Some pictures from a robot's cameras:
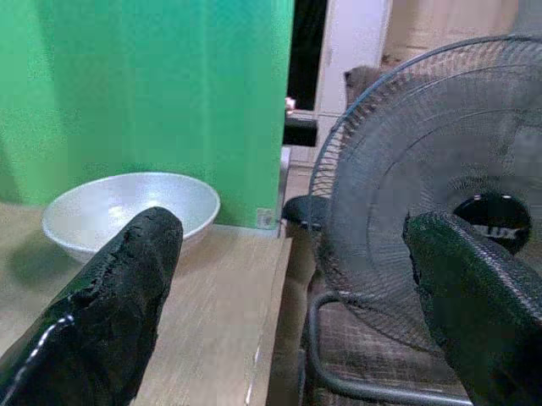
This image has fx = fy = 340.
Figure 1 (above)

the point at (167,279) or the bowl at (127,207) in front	the point at (167,279)
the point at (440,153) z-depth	401 millimeters
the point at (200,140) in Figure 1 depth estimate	375 millimeters
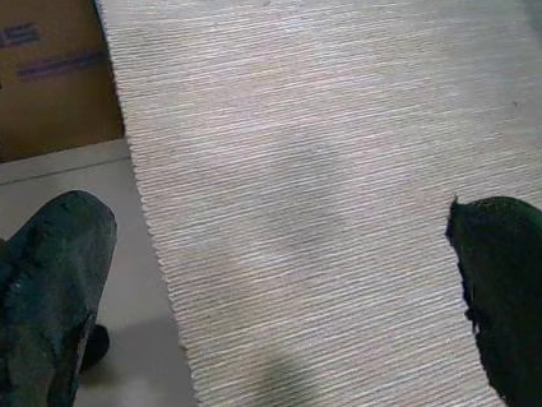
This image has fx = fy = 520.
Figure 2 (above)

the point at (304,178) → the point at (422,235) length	46 millimeters
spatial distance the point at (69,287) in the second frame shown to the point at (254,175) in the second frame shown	111 millimeters
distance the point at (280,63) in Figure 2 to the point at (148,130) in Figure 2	63 millimeters
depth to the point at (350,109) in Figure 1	423 millimeters
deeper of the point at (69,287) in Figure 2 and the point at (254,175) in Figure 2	the point at (254,175) in Figure 2
